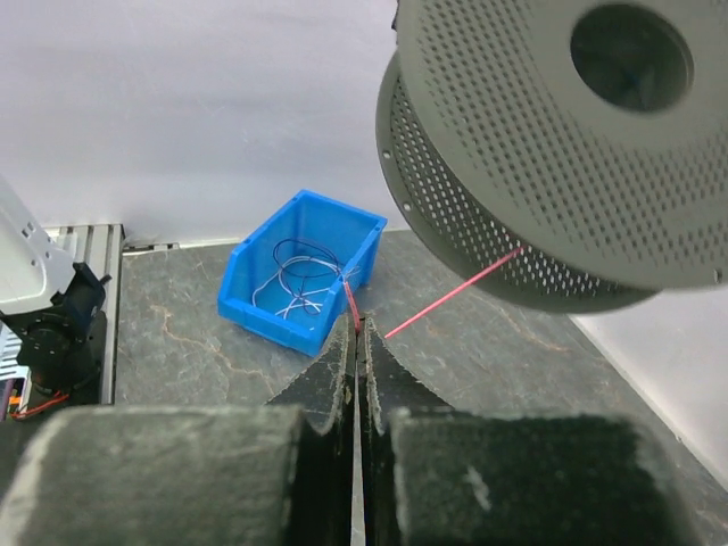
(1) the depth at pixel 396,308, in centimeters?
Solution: 71.4
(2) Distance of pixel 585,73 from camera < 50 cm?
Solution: Yes
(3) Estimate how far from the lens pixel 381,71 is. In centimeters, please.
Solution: 73.5
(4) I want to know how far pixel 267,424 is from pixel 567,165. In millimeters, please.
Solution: 160
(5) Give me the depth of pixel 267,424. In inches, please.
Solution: 1.5
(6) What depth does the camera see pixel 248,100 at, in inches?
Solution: 27.4
